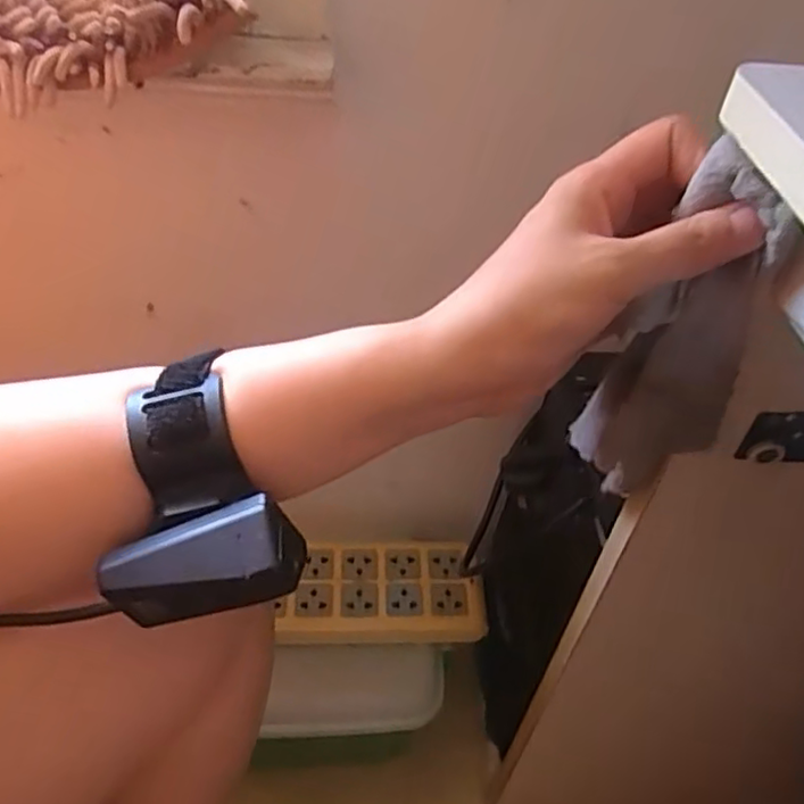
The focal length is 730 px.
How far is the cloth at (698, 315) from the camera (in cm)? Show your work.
Opposite edges: (758, 170), (604, 492)
Physical size: about 14.4 cm
Size in pixels = sqrt((758 - 604)^2 + (492 - 170)^2) = 357 px
Depth = focal length * physical size / size in pixels = 730 * 14.4 / 357 = 29.4 cm
